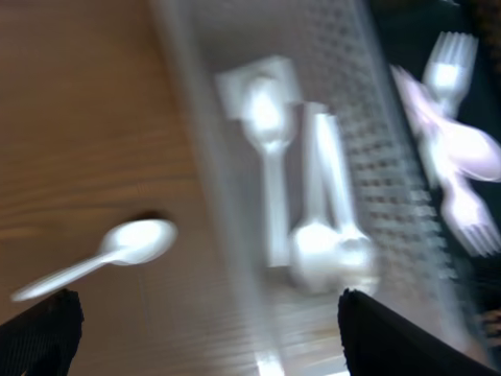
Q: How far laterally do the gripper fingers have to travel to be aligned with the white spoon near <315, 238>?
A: Right by 10.1 cm.
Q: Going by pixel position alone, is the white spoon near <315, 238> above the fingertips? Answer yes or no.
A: Yes.
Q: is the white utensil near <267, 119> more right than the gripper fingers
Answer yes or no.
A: Yes.
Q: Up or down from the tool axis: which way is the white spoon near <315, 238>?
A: Down.
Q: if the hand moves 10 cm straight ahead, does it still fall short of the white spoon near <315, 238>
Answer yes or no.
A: Yes.
